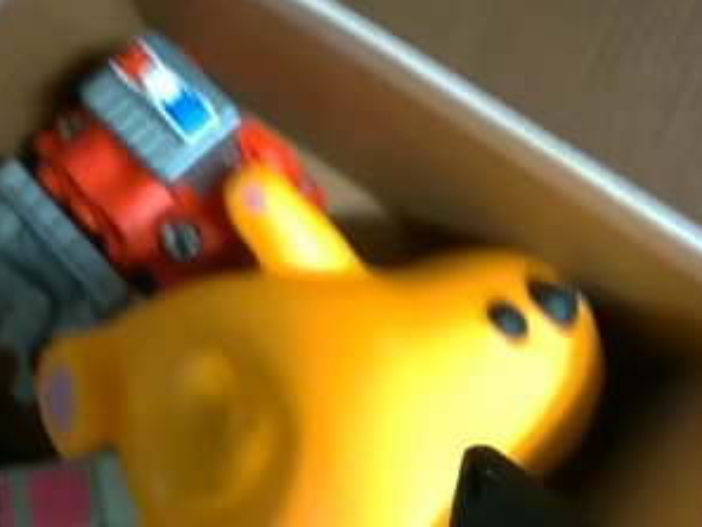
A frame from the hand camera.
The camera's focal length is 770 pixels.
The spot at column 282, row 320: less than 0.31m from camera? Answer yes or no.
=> yes
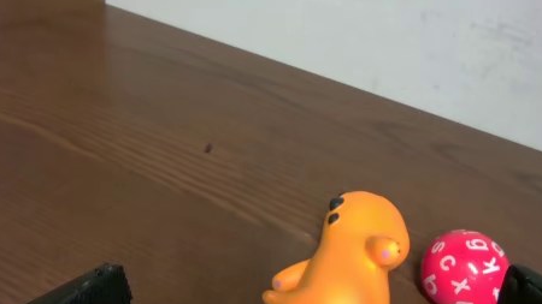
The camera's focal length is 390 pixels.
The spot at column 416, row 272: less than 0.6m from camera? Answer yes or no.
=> yes
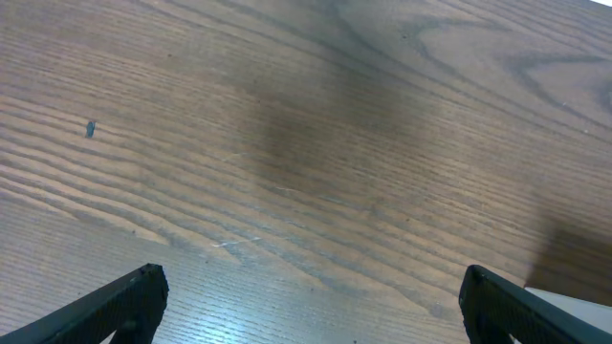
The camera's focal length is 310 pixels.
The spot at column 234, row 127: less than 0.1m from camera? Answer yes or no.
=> no
